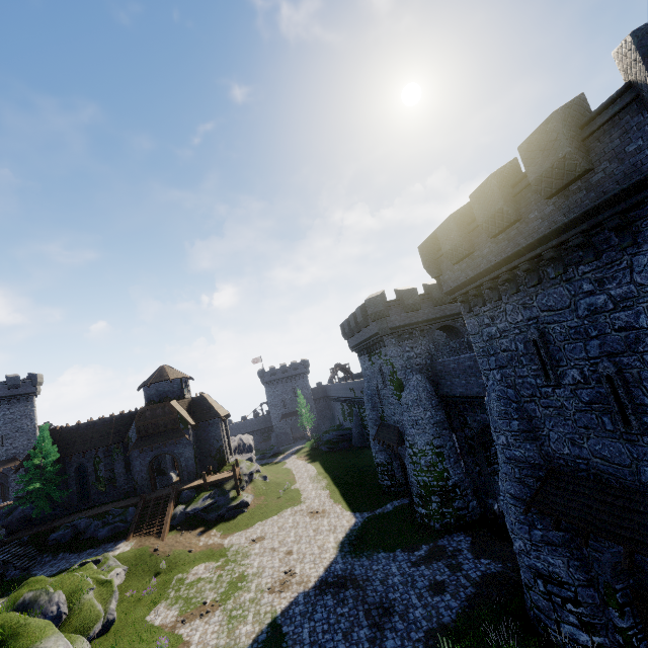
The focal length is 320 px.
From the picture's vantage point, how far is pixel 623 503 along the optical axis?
9469mm

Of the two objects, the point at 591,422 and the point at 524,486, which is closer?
the point at 591,422

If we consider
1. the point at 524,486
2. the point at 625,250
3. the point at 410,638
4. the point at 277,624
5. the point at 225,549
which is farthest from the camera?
the point at 225,549

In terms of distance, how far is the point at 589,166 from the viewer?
8289 millimetres

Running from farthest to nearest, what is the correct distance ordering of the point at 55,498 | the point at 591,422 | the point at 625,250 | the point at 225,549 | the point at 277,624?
1. the point at 55,498
2. the point at 225,549
3. the point at 277,624
4. the point at 591,422
5. the point at 625,250

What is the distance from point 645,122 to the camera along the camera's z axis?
7.15 m

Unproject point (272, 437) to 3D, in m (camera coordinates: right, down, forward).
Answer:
(-11.13, 24.79, 70.50)

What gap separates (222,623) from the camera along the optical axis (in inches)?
686

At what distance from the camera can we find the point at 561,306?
10.6 metres

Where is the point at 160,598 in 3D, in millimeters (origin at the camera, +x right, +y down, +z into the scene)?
(-10811, 18175, 21422)

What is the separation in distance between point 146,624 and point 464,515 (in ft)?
67.9

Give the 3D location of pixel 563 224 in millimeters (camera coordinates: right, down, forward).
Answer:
(6929, -2886, 9375)

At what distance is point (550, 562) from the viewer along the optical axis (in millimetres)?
12297

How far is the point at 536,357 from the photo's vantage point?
1183 cm

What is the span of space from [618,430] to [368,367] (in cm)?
2297

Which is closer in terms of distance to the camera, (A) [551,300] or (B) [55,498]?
(A) [551,300]

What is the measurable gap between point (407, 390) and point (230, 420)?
6232 centimetres

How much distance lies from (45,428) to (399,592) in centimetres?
3847

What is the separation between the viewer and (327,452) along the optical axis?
174 feet

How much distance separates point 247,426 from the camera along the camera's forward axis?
73.4m

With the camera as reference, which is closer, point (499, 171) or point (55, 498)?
point (499, 171)

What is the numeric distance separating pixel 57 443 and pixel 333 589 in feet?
120

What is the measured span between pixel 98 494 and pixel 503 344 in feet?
144
